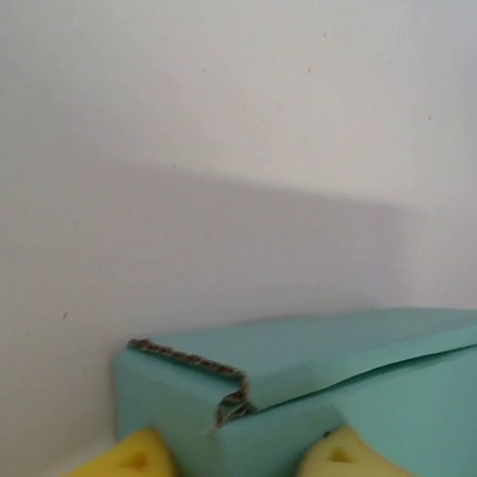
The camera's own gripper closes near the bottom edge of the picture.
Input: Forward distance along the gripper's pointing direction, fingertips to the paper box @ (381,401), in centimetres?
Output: 0.9 cm
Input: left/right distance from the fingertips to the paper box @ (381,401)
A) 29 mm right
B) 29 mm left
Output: A
